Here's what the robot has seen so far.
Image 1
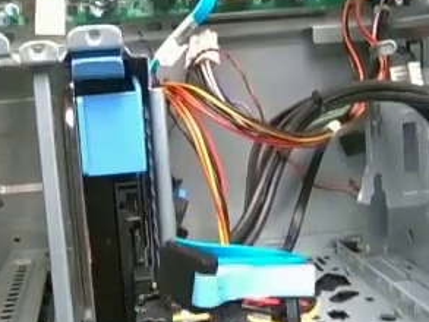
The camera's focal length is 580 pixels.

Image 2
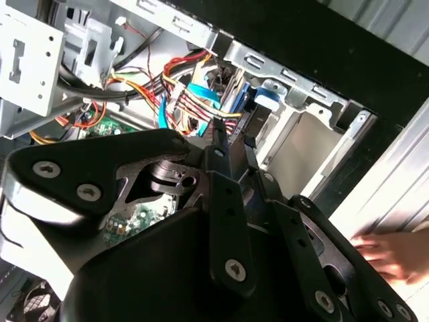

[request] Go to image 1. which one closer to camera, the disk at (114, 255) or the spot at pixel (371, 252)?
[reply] The disk at (114, 255)
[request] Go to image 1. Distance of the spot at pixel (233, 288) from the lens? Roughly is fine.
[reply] 19 cm
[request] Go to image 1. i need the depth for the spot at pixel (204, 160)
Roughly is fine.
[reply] 28 cm
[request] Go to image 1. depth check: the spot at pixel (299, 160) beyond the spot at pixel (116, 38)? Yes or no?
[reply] Yes
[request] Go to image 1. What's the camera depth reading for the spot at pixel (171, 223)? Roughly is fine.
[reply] 20 cm
